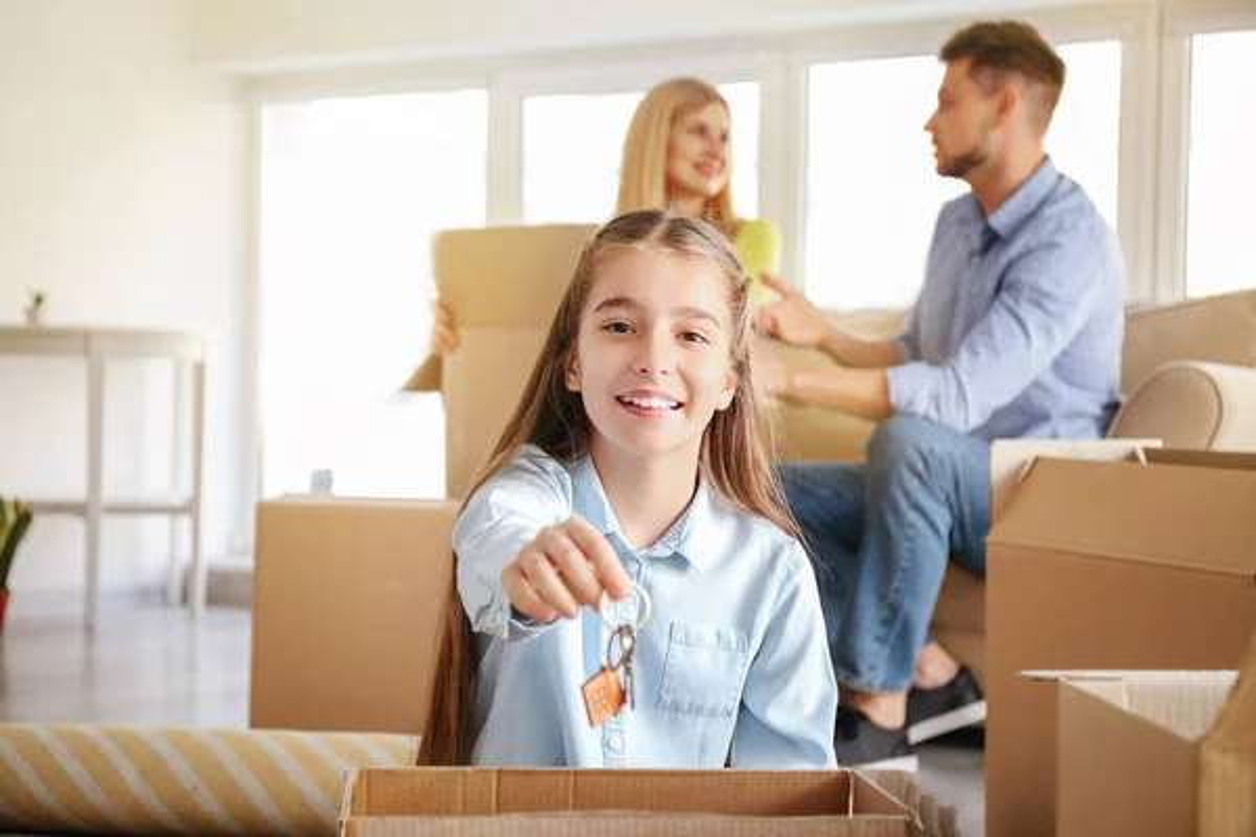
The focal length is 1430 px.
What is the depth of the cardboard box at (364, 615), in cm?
188.0
